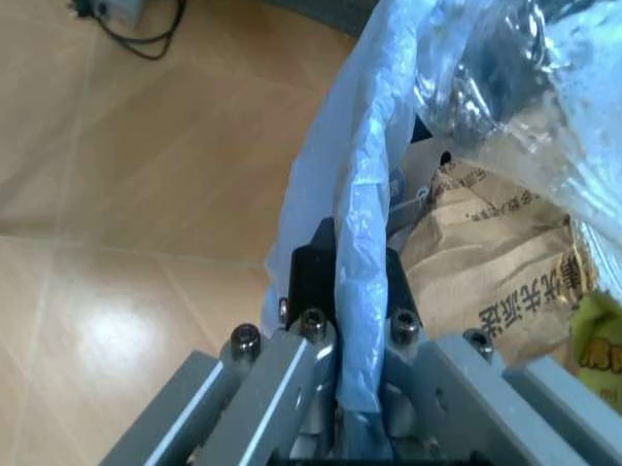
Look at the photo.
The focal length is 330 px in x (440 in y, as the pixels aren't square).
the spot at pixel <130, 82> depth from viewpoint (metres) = 0.820
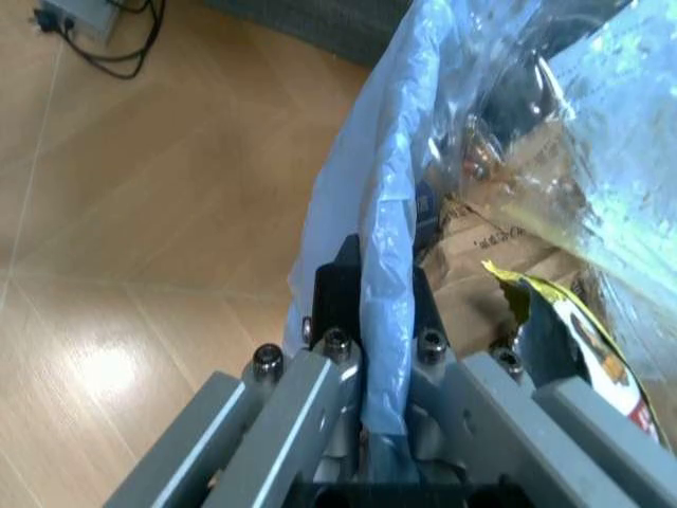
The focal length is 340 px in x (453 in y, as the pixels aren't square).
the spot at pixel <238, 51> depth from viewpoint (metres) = 0.947
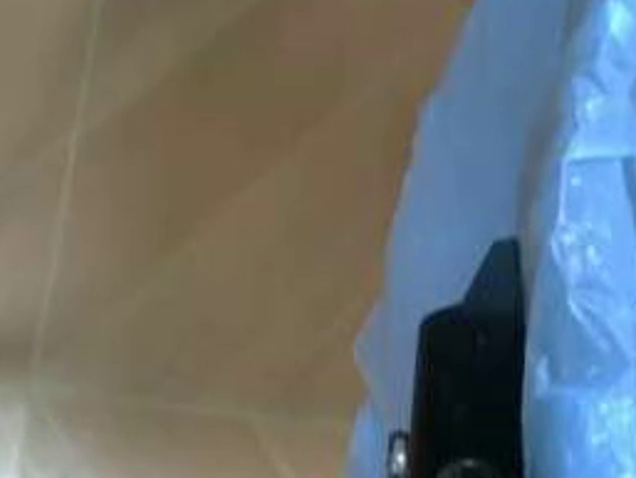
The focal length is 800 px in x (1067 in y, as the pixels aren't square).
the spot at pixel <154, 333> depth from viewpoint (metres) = 0.832
